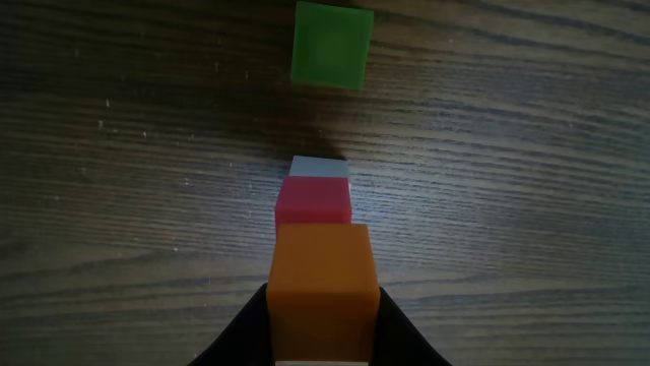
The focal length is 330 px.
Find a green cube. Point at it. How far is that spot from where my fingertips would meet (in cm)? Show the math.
Where the fingertips would meet: at (318, 305), depth ~ 9.6 cm
Green cube: at (332, 44), depth ~ 11.2 cm
Ahead = object depth - fingertip depth = 11.2 - 9.6 = 1.6 cm
Right of the fingertips ~ 0.5 cm
Down from the fingertips ~ -8.3 cm
Total distance = sqrt(ahead**2 + right**2 + down**2) = sqrt(1.6**2 + 0.5**2 + (-8.3)**2) = 8.5 cm
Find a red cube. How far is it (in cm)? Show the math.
Position in the image: (315, 200)
Edges: (276, 204), (349, 196)
Size in the image = sqrt((349 - 276)**2 + (204 - 196)**2) = 73 px
Real size ~ 2.5 cm
Distance from the camera = focal length * real size / size in the image = 330 * 2.5 / 73 = 11.3 cm
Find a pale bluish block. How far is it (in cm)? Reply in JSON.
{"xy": [319, 166], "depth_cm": 14.7}
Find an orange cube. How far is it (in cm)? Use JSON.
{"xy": [323, 285], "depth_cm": 7.9}
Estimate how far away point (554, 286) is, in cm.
18.4
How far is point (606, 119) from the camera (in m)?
0.147
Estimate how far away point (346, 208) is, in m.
0.109
